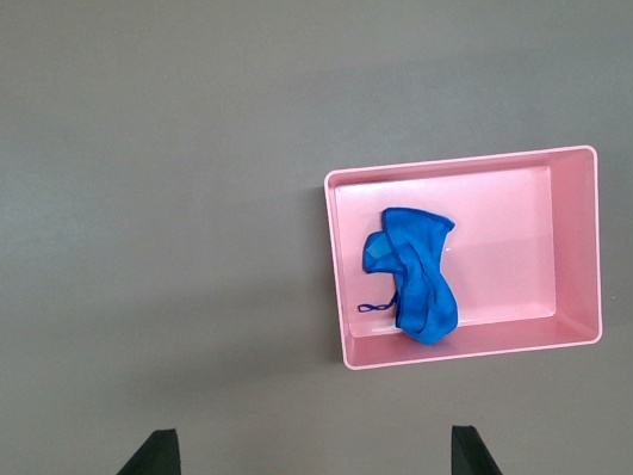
(1) How far apart are the jaw tips and the pink bin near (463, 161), in cm? Answer in JSON.
Solution: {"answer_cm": 44.7}
